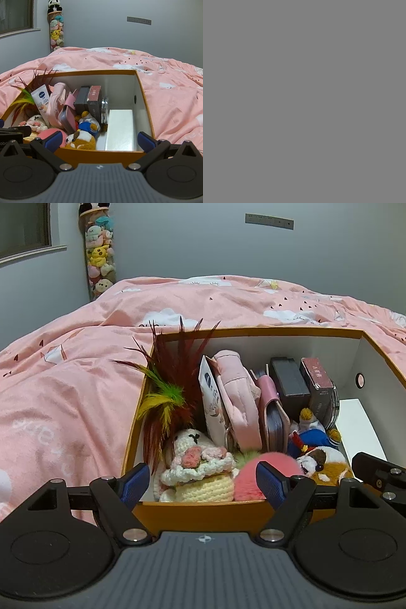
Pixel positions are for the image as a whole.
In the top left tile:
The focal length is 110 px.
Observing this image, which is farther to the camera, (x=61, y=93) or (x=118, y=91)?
(x=118, y=91)

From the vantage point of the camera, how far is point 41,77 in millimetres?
322

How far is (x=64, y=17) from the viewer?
5.818ft

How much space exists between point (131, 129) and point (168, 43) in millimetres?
2179

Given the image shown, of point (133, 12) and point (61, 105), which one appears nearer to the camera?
point (61, 105)

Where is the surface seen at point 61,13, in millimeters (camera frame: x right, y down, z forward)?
(-762, -1697, 1667)

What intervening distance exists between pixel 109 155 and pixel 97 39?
2.20 m

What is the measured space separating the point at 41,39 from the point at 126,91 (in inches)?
82.41

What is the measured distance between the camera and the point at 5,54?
42.08 inches

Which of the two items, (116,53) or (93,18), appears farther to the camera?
(93,18)

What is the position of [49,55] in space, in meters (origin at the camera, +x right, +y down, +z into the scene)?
(-0.518, -0.462, 1.026)

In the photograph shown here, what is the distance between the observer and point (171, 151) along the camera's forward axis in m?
0.08

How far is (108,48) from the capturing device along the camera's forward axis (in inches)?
45.86

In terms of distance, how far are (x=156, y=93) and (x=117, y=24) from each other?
193.9 centimetres

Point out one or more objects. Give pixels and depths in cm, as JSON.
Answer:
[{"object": "white tube", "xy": [42, 101], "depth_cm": 26.4}, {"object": "orange cardboard box", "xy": [99, 154], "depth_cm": 12.1}, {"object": "pink patterned duvet", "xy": [180, 96], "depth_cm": 29.2}, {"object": "bare white floor", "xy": [100, 142], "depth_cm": 25.2}]

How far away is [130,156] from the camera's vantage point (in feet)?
0.37

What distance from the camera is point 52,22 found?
167.7cm

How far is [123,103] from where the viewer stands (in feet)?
1.14
